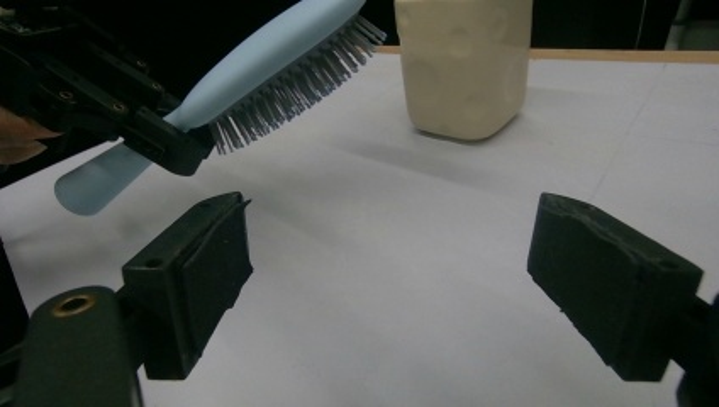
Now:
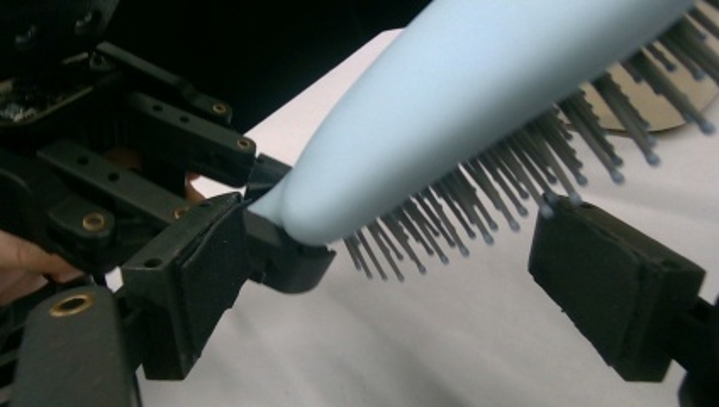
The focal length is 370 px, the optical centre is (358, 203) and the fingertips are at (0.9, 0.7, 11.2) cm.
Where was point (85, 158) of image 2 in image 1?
[58, 64]
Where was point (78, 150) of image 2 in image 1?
[54, 59]
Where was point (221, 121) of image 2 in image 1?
[142, 71]
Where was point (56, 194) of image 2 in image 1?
[44, 75]
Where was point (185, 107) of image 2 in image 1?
[119, 57]
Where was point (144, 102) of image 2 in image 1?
[92, 46]
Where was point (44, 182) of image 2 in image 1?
[38, 66]
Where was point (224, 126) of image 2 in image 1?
[145, 74]
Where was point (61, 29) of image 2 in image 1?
out of view
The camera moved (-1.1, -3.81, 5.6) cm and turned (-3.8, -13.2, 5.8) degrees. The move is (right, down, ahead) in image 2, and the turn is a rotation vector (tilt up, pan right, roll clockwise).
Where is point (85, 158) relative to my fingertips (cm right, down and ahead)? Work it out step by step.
Match in image 1: (58, 64)
Lens distortion: small
Corrected for the turn = (58, 64) rotated by (3.8, 13.2, -5.8) degrees = (163, 81)
Parallax in x = 163 - 85 = 78 px
Pixels from centre = 163 - 358 = -195 px
Depth = (focal length * move right - pixels from centre * move ahead) / parallax = (370 * (-1.1) - (-195) * 5.6) / 78 = (-407 - (-1092)) / 78 = 685 / 78 = 8.8 cm
Right of the camera = (x - centre x) * depth / focal length = (85 - 358) * 8.8 / 370 = -6.5 cm
Down from the camera = (y - centre y) * depth / focal length = (158 - 203) * 8.8 / 370 = -1.1 cm
Offset = (right, down, depth) - fingertips = (-6.5, -1.1, 8.8) - (0.9, 0.7, 11.2) = (-7.4, -1.8, -2.4) cm
Would closing now pinch that exact spot? no
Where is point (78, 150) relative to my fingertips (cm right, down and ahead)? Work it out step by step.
Match in image 1: (54, 59)
Lens distortion: small
Corrected for the turn = (54, 59) rotated by (3.8, 13.2, -5.8) degrees = (159, 77)
Parallax in x = 159 - 78 = 81 px
Pixels from centre = 159 - 358 = -199 px
Depth = (focal length * move right - pixels from centre * move ahead) / parallax = (370 * (-1.1) - (-199) * 5.6) / 81 = (-407 - (-1114.4)) / 81 = 707.4 / 81 = 8.7 cm
Right of the camera = (x - centre x) * depth / focal length = (78 - 358) * 8.7 / 370 = -6.6 cm
Down from the camera = (y - centre y) * depth / focal length = (150 - 203) * 8.7 / 370 = -1.2 cm
Offset = (right, down, depth) - fingertips = (-6.6, -1.2, 8.7) - (0.9, 0.7, 11.2) = (-7.5, -1.9, -2.5) cm
Would closing now pinch that exact spot? no
